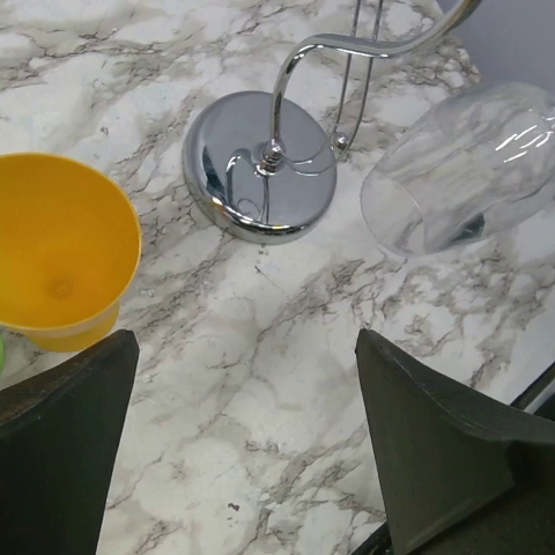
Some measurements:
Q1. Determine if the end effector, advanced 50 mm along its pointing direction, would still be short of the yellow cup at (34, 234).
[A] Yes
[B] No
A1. A

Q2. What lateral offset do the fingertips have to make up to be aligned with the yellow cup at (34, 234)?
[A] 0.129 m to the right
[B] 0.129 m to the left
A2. B

